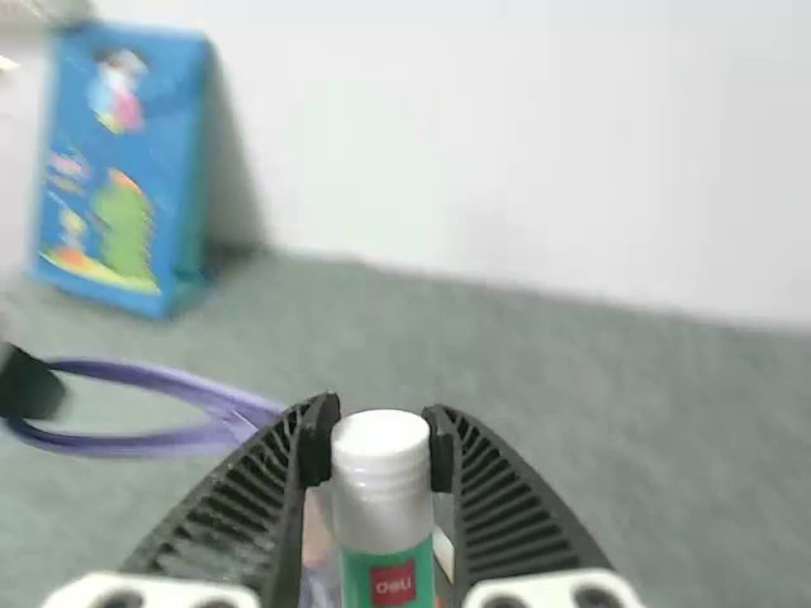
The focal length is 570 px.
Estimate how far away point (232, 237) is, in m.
0.672
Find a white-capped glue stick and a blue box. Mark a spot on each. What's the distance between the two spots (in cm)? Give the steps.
White-capped glue stick: pixel (380, 488), depth ≈ 11.3 cm
Blue box: pixel (122, 172), depth ≈ 56.1 cm
Gap in the image plane ≈ 32.7 cm
Depth gap = 56.1 - 11.3 = 44.8 cm
Total distance = √(gap in the image plane² + depth gap²) = √(32.7² + 44.8²) = 55.5 cm
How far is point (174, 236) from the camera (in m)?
0.551
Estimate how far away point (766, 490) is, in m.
0.360
